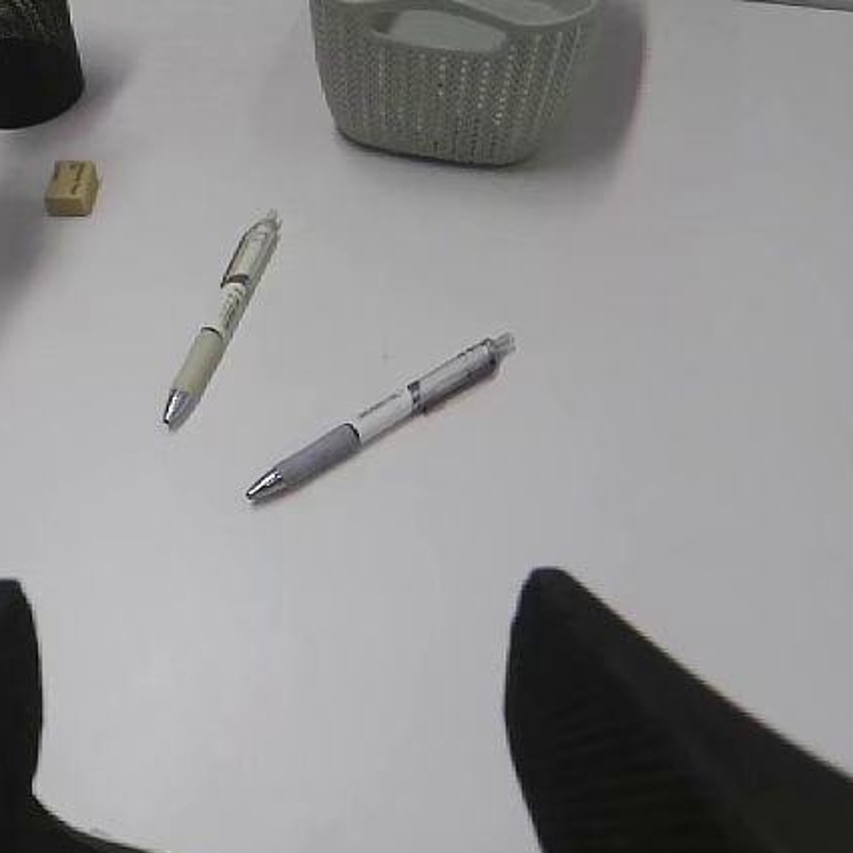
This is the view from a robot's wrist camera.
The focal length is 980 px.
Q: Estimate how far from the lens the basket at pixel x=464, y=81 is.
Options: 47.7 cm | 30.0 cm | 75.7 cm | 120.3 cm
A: 47.7 cm
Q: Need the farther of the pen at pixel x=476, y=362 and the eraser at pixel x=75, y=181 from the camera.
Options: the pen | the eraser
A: the eraser
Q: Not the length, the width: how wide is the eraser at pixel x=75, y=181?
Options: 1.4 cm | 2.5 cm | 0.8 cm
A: 2.5 cm
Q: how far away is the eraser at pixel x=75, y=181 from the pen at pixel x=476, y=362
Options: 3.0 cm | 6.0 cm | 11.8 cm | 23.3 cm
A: 23.3 cm
